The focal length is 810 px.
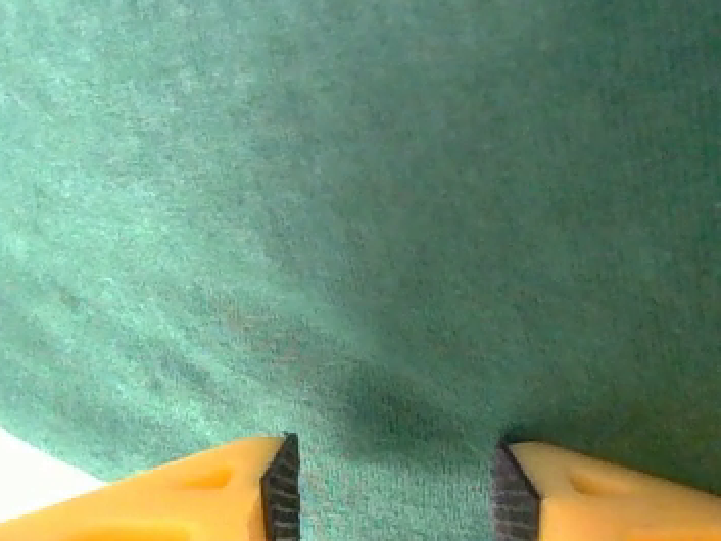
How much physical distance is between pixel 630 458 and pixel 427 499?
30mm

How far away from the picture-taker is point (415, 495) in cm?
10.8

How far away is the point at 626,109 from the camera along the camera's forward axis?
2.63 inches

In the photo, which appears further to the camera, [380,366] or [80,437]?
[80,437]

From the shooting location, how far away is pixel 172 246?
12.1cm

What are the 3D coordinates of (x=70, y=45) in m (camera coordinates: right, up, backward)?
(-0.043, 0.033, -0.117)

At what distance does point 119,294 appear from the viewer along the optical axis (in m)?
0.14

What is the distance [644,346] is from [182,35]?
0.216 feet

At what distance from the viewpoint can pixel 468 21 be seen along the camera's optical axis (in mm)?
72

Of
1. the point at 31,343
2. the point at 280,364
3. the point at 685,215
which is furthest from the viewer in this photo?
the point at 31,343

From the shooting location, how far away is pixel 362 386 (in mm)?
105

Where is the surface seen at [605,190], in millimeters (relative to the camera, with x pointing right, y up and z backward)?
(22, 7, -72)

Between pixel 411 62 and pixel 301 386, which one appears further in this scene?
pixel 301 386

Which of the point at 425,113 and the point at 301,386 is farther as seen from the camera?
the point at 301,386

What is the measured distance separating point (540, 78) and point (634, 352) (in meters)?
0.03

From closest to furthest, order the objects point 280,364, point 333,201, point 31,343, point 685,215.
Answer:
1. point 685,215
2. point 333,201
3. point 280,364
4. point 31,343

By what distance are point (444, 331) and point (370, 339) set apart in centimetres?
1.3

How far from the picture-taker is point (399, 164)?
8.7cm

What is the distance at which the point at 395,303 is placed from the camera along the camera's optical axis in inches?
3.80

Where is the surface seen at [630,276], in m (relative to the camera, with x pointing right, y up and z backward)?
(0.025, -0.001, -0.074)

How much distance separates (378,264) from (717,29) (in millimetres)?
48

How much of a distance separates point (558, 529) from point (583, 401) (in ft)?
0.05

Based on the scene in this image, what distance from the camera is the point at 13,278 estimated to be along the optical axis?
0.16 metres
